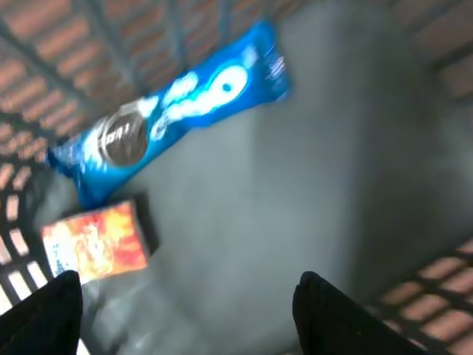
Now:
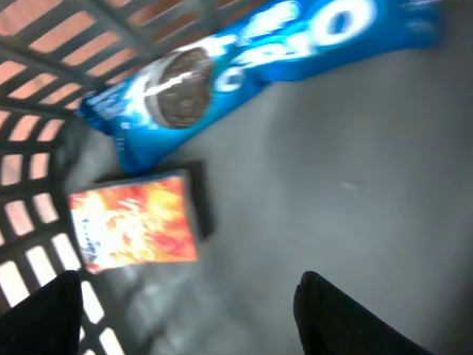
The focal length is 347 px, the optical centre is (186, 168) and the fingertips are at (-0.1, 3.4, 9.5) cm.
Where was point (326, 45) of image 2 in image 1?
[219, 104]
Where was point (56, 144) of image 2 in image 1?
[26, 190]
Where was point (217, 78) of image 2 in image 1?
[149, 129]
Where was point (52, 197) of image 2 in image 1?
[22, 233]
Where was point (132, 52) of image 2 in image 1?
[86, 114]
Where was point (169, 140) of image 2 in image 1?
[117, 178]
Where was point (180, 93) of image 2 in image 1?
[123, 141]
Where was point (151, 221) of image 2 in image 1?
[108, 239]
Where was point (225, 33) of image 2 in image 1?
[152, 99]
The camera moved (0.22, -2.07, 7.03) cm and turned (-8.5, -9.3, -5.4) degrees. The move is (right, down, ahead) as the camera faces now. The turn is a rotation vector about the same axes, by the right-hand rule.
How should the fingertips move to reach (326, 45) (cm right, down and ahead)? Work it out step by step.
In image 1: (219, 104)
Lens distortion: small
With the camera's turn undone = (219, 104) rotated by (8.5, 9.3, 5.4) degrees = (289, 52)
Parallax in x = 289 − 326 = -37 px
Pixels from centre = 289 − 186 = 103 px
Depth = (focal length × move right − pixels from centre × move ahead) / parallax = (347 × 0.22 − 103 × 7.03) / (-37) = (76.34 − 724.09) / (-37) = -647.75 / (-37) = 17.5 cm
Right of the camera ≈ 7.2 cm
Down from the camera ≈ -6.3 cm
Offset = (right, down, depth) − fingertips = (7.2, -6.3, 17.5) − (-0.1, 3.4, 9.5) = (7.3, -9.7, 8.0) cm
Between the fingers? no
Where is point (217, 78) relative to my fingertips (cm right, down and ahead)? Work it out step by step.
In image 1: (149, 129)
Lens distortion: small
With the camera's turn undone = (149, 129) rotated by (8.5, 9.3, 5.4) degrees = (212, 75)
Parallax in x = 212 − 217 = -5 px, too small to triangulate
Depth by eye ≈ 18.5 cm
Right of the camera = (x − centre x) × depth / focal length = (217 − 186) × 18.5 / 347 = 1.7 cm
Down from the camera = (y − centre y) × depth / focal length = (78 − 168) × 18.5 / 347 = -4.8 cm
Offset = (right, down, depth) − fingertips = (1.7, -4.8, 18.5) − (-0.1, 3.4, 9.5) = (1.8, -8.2, 9.0) cm
Between the fingers? no
